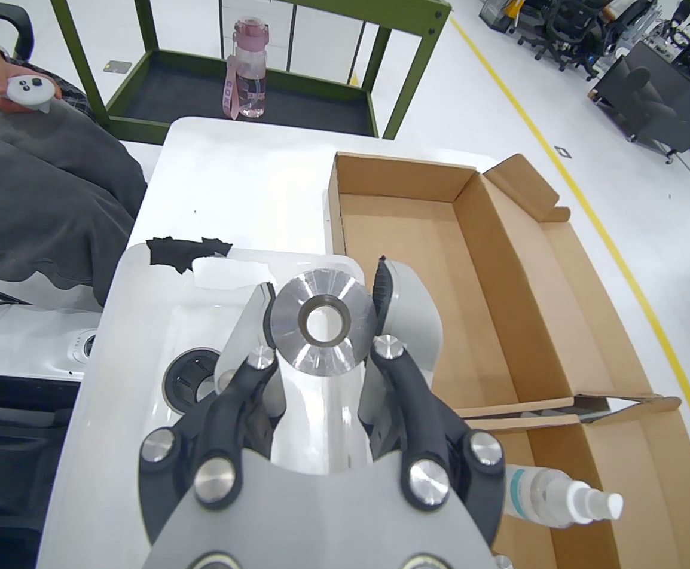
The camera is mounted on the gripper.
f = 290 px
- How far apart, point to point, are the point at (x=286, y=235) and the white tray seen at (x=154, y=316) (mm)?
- 179 mm
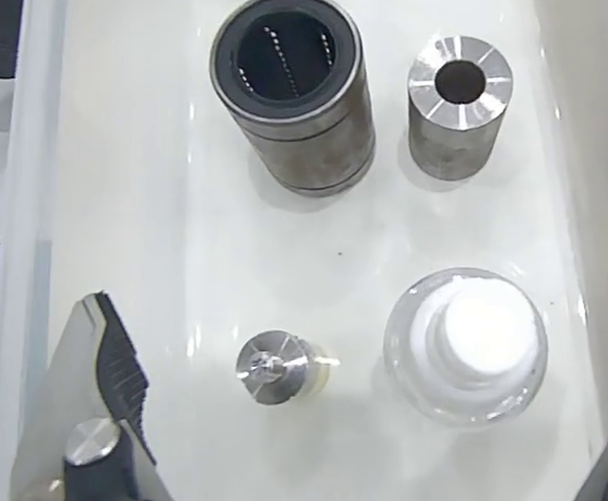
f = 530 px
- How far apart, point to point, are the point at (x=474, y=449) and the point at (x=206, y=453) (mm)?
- 110 mm
